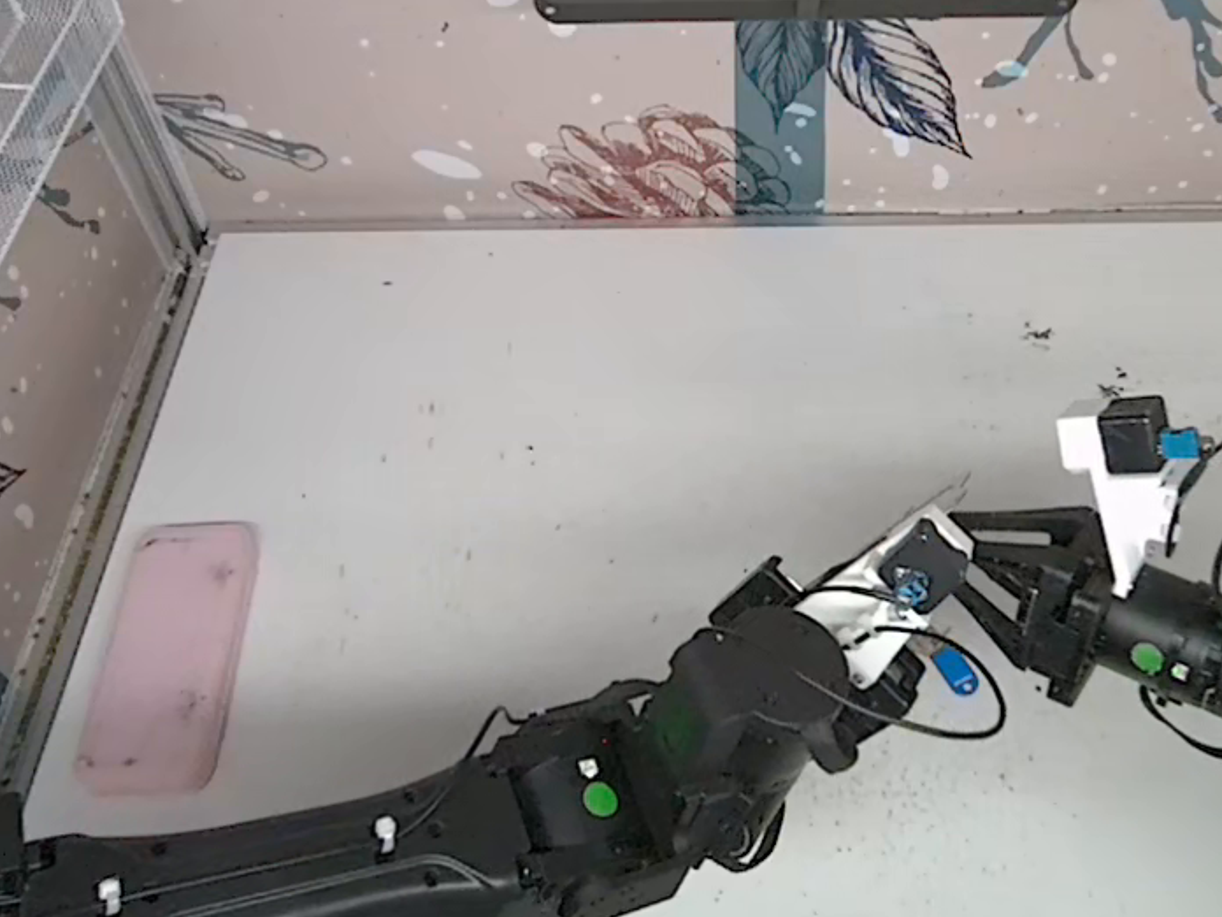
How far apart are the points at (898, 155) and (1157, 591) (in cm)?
69.5
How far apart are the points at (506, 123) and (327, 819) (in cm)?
82.6
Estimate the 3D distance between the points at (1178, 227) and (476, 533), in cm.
73.9
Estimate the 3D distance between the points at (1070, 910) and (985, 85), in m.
0.71
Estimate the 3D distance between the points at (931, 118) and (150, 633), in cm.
80.5
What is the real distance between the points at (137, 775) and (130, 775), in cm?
0.5
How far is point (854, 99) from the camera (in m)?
1.21
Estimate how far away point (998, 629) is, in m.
0.65
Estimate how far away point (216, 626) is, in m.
0.95
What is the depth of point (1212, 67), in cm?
117.3
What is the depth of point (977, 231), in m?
1.27
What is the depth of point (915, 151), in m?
1.24
